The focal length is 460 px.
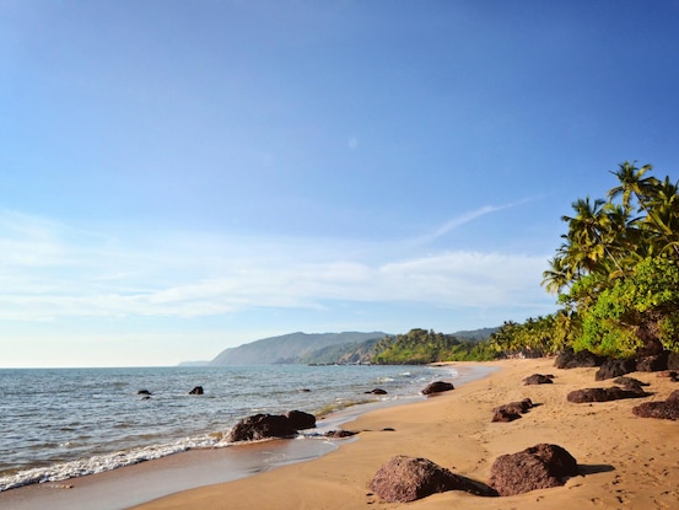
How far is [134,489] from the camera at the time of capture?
11461 millimetres

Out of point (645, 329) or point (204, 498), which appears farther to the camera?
point (645, 329)

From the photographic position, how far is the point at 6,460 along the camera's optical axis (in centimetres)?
1595

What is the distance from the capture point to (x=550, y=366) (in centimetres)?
5753

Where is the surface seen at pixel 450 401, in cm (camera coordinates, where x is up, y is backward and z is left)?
(-915, -2828, -694)

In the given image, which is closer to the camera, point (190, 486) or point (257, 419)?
point (190, 486)

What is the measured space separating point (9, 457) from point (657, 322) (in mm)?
32726

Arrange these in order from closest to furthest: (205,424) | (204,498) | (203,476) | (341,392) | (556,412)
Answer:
(204,498) < (203,476) < (556,412) < (205,424) < (341,392)

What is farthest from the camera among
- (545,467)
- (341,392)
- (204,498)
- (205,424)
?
(341,392)

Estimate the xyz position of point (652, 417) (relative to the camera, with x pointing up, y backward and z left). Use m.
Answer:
(-5.25, -14.37, -10.14)

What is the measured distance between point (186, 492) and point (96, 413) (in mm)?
24243

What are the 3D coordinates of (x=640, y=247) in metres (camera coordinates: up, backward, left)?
(0.65, -39.65, -26.85)

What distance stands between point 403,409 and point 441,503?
19.2m

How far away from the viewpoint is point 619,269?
40090 millimetres

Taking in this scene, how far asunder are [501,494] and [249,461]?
8380mm

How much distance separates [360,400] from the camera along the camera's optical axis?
35961 millimetres

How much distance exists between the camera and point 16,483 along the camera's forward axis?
1234cm

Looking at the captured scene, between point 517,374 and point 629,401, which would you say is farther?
point 517,374

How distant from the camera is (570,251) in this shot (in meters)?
47.1

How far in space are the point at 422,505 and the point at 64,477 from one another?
1057 centimetres

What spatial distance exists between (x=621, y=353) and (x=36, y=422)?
37998 millimetres

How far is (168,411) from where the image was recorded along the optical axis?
31293 mm

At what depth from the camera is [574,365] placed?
48092mm
